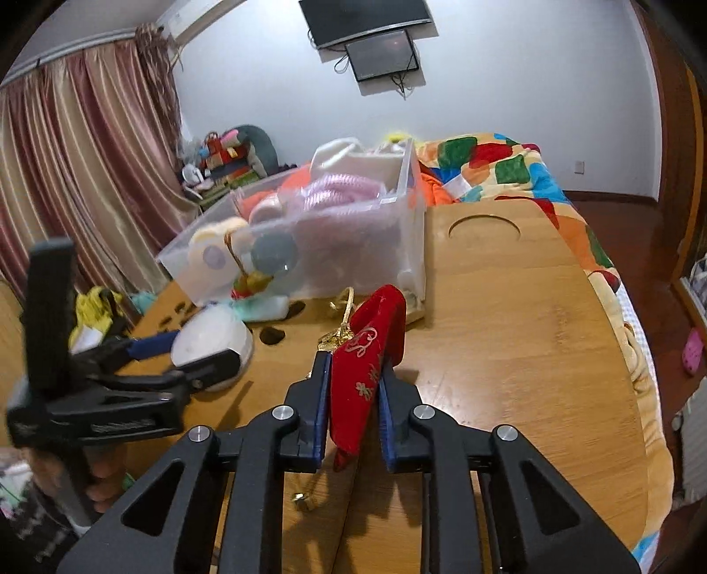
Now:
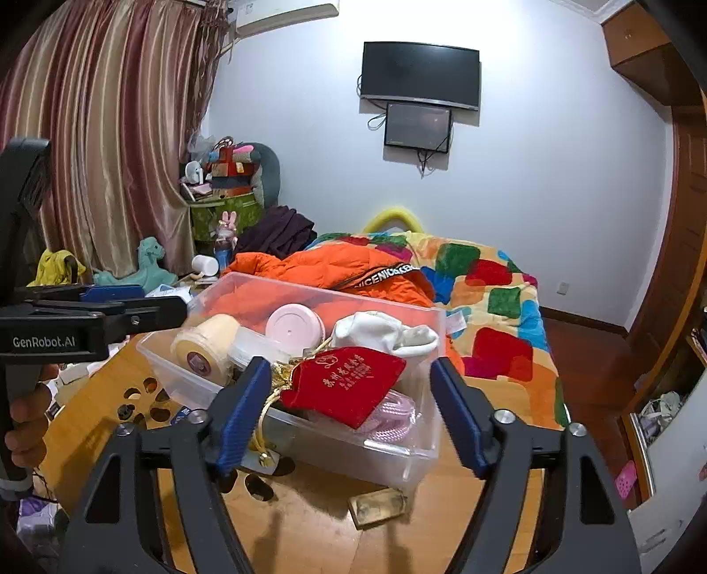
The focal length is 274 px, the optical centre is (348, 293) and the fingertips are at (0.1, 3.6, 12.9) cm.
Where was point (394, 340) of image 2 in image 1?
[353, 148]
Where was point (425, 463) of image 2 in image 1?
[396, 209]
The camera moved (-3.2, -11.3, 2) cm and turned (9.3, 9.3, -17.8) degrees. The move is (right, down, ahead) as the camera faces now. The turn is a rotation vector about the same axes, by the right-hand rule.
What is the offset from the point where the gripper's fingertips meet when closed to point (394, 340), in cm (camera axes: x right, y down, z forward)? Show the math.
In image 1: (353, 148)
Lens distortion: too large to triangulate
Depth ≈ 20.0 cm
Right of the camera ≈ 3.5 cm
Down from the camera ≈ 3.5 cm
From the fingertips = (right, down, depth) − fingertips = (3.5, 3.5, 20.0) − (0.1, 3.6, 12.9) = (3.4, -0.1, 7.1) cm
Between the fingers? no
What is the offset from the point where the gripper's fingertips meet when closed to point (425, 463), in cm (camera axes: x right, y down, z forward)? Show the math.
In image 1: (396, 209)
Lens distortion: too large to triangulate
Depth ≈ 13.3 cm
Right of the camera ≈ 4.5 cm
Down from the camera ≈ 10.0 cm
From the fingertips = (right, down, depth) − fingertips = (4.5, 10.0, 13.3) − (0.1, 3.6, 12.9) = (4.4, 6.4, 0.4) cm
Between the fingers? no
